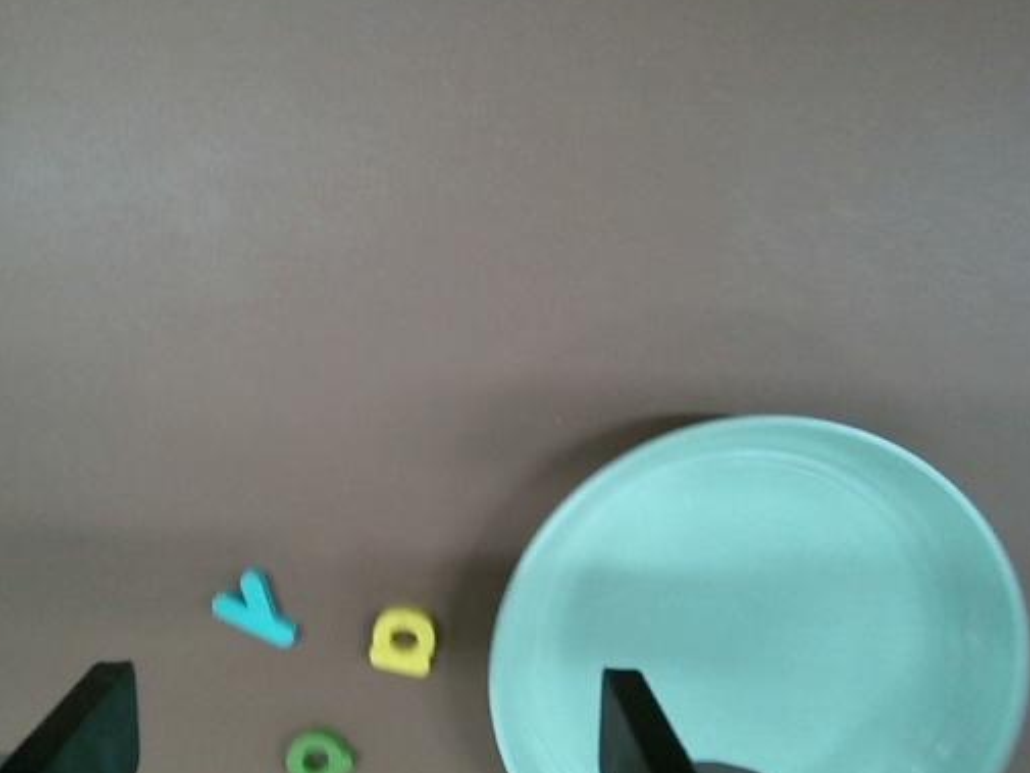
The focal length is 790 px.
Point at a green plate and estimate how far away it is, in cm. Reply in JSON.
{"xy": [749, 621], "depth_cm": 31.2}
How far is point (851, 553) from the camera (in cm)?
30.5
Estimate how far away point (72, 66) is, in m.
0.295
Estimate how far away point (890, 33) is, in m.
0.285
